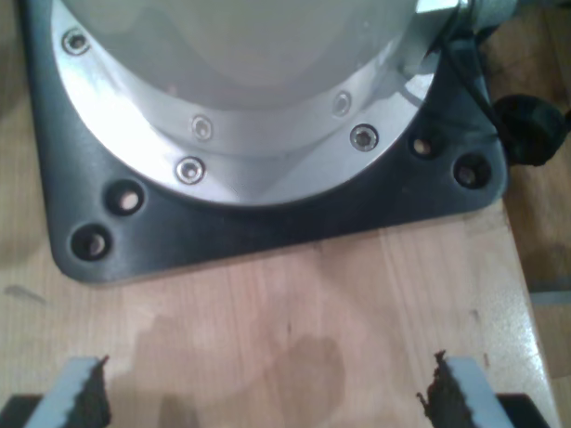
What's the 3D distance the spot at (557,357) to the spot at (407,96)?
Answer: 85.4 cm.
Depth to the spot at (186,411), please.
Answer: 17.5 cm.
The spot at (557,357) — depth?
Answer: 89.1 cm.
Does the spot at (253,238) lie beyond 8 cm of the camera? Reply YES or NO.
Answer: YES.
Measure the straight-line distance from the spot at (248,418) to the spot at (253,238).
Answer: 5.5 cm.
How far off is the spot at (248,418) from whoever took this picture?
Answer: 17.5 cm.
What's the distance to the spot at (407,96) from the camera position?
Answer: 17.6 cm.
